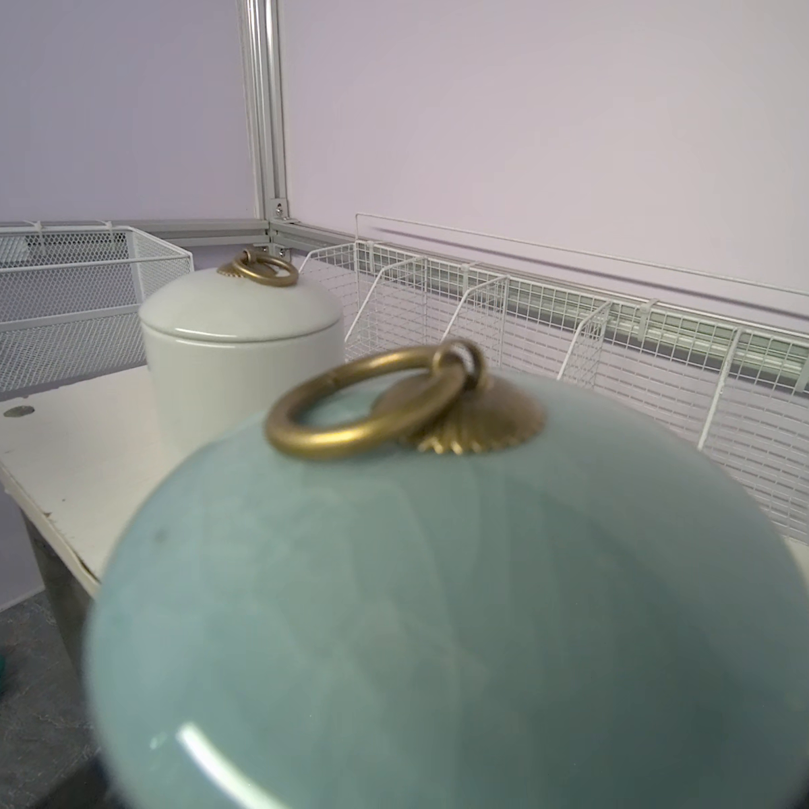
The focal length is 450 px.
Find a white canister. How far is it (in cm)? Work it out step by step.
Pixel: (240, 330)
Endpoints: (153, 384), (318, 285)
Span in pixels = √((318 − 153)² + (384 − 285)²) = 192 px
Real span ≈ 7.0 cm
Distance = focal length × real span / span in pixels = 450 × 7.0 / 192 = 16.4 cm
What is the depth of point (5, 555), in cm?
54.7
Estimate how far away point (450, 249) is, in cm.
52.4
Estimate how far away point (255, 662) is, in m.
0.064
